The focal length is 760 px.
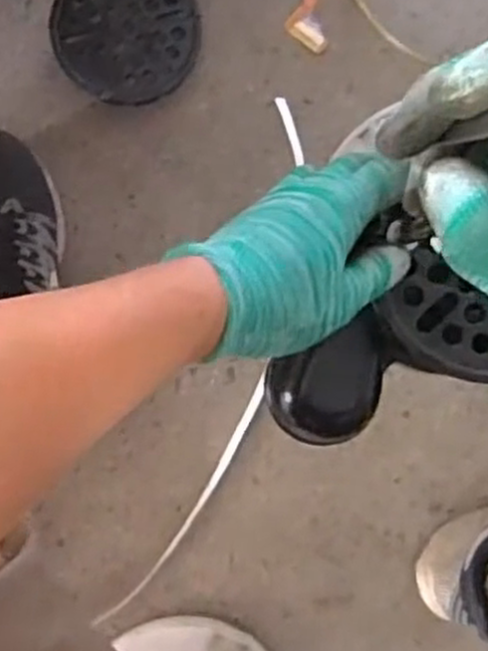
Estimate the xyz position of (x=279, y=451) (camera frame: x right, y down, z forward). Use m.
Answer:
(0.034, 0.120, 0.746)

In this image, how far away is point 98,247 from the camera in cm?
71.0

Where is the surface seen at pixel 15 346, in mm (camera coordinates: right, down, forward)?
(-75, 7, 251)

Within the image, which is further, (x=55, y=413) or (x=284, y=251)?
(x=284, y=251)

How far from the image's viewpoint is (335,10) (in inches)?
28.03

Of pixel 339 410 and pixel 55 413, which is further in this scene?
pixel 339 410

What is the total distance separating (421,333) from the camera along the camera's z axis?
43.7cm

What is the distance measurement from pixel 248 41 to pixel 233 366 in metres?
0.316

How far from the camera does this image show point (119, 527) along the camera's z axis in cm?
73.8

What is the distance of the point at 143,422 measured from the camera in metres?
0.732

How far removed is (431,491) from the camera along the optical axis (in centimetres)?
75.9

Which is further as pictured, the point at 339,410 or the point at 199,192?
the point at 199,192

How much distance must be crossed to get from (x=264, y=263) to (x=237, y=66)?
429 millimetres

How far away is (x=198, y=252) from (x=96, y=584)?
0.476 metres

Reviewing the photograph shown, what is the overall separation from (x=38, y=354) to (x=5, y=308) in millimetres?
24

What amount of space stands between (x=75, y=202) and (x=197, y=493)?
0.302 m

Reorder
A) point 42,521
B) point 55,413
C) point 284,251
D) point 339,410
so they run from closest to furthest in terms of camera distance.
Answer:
point 55,413 < point 284,251 < point 339,410 < point 42,521

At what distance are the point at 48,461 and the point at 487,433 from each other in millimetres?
575

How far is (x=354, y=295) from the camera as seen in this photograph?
385mm

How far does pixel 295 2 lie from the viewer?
727 millimetres

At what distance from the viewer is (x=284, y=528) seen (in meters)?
0.751

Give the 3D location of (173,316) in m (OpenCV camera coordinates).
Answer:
(-0.029, -0.004, 0.317)

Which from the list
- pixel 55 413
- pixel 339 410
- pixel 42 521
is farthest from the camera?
pixel 42 521
